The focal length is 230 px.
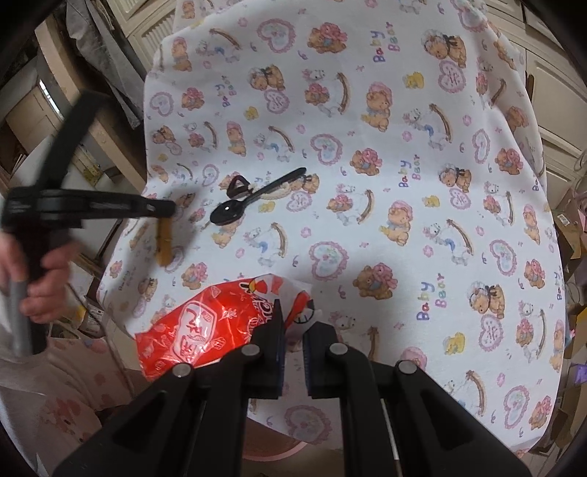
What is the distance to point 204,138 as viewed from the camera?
25.1cm

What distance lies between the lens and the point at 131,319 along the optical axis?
0.659ft

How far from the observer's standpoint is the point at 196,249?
22.8cm

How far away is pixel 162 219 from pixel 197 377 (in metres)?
0.198

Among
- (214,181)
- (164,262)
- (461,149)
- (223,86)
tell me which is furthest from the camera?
(214,181)

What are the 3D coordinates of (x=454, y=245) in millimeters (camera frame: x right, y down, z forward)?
(138, -2, 155)

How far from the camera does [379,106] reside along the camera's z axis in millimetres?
162

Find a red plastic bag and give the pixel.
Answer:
(206, 323)

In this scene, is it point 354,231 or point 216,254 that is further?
point 216,254

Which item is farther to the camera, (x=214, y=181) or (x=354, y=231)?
(x=214, y=181)

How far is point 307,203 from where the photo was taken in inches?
8.65

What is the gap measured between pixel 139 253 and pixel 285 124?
24.7 centimetres

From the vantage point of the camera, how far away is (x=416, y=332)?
13.1 cm

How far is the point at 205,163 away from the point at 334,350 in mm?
298

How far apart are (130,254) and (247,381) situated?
0.292 m

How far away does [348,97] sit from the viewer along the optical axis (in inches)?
6.57

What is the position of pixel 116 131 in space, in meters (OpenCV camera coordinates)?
(-0.525, -0.348, 0.447)

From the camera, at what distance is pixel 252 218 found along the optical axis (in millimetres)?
228
